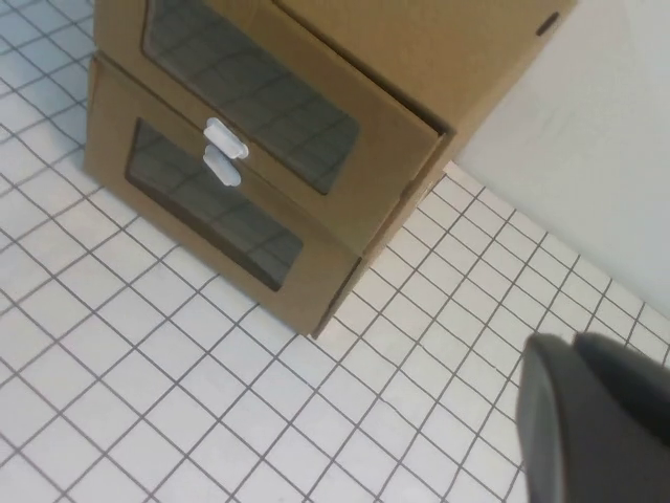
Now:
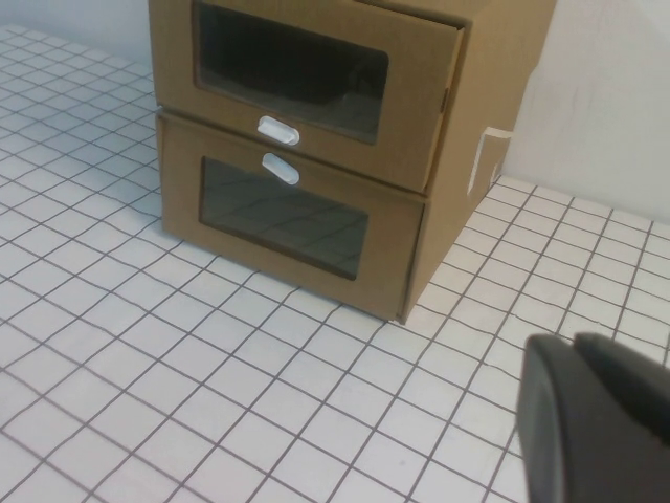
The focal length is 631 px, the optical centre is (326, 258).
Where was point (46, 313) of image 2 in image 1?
out of view
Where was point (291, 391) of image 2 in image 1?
[189, 402]
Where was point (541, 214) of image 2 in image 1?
[479, 225]
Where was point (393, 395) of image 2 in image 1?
[287, 422]
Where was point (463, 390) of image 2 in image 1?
[354, 426]
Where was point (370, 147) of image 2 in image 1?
[322, 194]
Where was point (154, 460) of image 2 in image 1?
[34, 464]
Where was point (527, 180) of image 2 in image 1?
[477, 178]
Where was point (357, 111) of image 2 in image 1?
[318, 157]
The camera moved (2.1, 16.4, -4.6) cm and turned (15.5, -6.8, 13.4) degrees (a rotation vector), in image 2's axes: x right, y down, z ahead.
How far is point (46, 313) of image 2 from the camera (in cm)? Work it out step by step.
Same point in image 1: out of view, so can't triangulate
Depth by eye ≈ 58.8 cm
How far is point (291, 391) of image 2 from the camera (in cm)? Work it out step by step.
Same point in image 1: (189, 402)
Lens distortion: small
With the camera's turn undone = (189, 402) rotated by (-15.5, 6.8, -13.4) degrees = (316, 616)
Shift in y = 616 - 391 = 225 px
Pixels from centre = 616 - 258 = 358 px
Depth = (focal length × move down - pixels from centre × move ahead) / shift = (631 × 16.4 - 358 × (-4.6)) / 225 = (10348.4 - (-1646.8)) / 225 = 11995.2 / 225 = 53.3 cm
